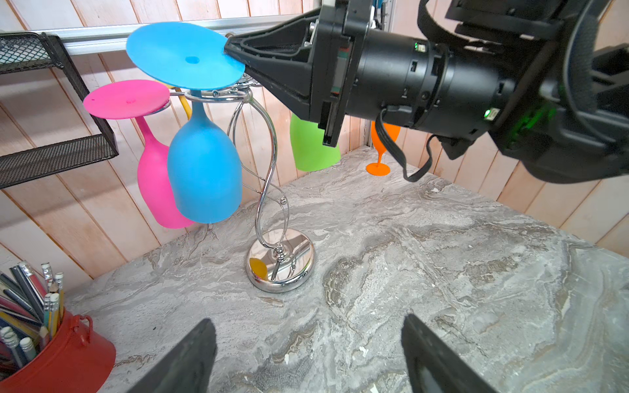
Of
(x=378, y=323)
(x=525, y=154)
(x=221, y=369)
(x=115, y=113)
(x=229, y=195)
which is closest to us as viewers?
(x=525, y=154)

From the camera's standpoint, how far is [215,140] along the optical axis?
0.218 meters

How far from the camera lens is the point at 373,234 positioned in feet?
1.684

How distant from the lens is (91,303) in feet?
1.381

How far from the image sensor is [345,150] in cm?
84.3

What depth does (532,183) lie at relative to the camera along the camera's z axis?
0.564 meters

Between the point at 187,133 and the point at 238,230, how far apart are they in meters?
0.362

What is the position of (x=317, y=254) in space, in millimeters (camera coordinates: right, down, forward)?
(21, 105, 478)

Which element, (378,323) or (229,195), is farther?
(378,323)

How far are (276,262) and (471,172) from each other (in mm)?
631

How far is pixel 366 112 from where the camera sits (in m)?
0.168

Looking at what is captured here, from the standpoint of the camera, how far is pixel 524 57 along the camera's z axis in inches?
5.33

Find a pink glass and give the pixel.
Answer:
(153, 177)

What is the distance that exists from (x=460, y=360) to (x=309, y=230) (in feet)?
1.534

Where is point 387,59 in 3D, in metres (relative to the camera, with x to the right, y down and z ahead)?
(0.053, -0.089, 0.146)

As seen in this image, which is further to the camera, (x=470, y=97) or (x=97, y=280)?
(x=97, y=280)

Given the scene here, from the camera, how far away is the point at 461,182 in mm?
696

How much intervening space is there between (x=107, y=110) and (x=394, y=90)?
23.5 centimetres
